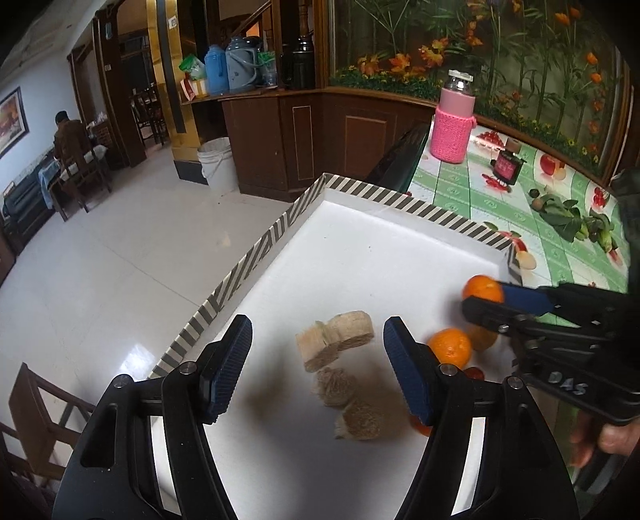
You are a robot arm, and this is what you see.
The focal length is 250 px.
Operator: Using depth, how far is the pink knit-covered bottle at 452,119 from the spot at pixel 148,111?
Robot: 428.9 cm
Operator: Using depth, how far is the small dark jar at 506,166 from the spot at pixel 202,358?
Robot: 54.9 cm
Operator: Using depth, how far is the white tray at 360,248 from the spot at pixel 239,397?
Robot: 16.8 cm
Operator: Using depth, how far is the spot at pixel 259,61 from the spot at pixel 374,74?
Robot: 66.3 cm
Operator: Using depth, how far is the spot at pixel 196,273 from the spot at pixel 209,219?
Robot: 46.9 cm
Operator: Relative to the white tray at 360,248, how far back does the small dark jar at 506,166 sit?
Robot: 12.1 cm
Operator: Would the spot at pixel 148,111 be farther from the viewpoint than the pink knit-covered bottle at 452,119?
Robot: yes
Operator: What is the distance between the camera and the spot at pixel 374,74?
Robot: 99.2 cm
